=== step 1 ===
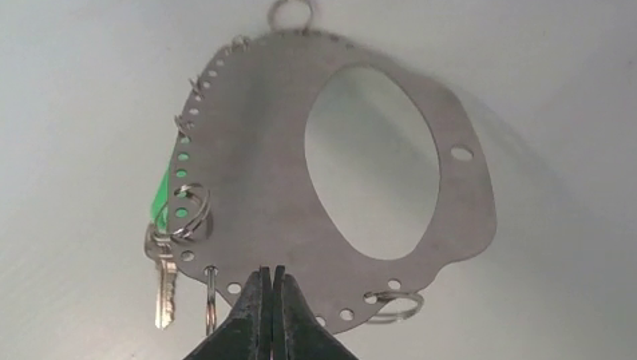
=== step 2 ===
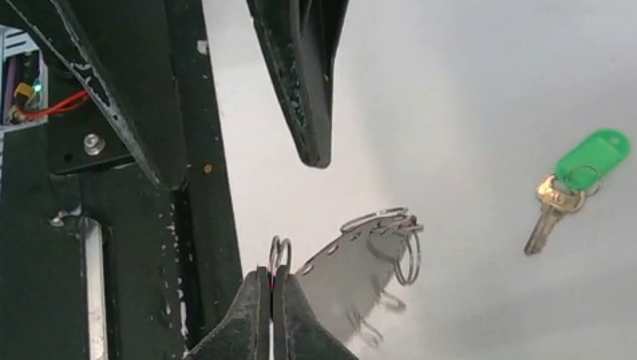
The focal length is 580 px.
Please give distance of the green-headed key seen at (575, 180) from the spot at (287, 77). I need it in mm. 256 mm
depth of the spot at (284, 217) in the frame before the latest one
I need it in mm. 274 mm
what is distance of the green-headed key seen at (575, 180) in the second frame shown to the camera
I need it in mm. 338 mm
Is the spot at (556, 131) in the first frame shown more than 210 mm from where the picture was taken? Yes
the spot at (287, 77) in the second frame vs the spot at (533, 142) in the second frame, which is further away The spot at (533, 142) in the second frame
